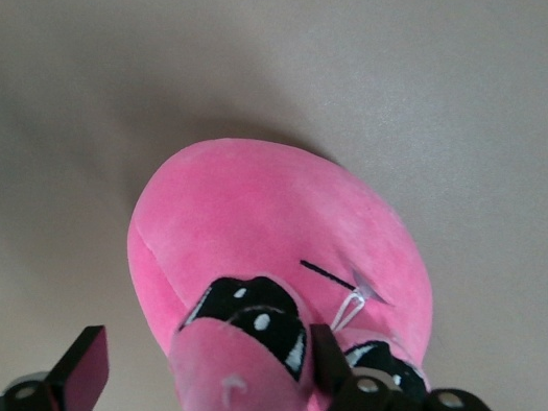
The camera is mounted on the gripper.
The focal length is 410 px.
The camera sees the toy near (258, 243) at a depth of 17.6 centimetres.
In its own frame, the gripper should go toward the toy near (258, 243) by 2.1 centimetres to the right and 3.5 centimetres up.
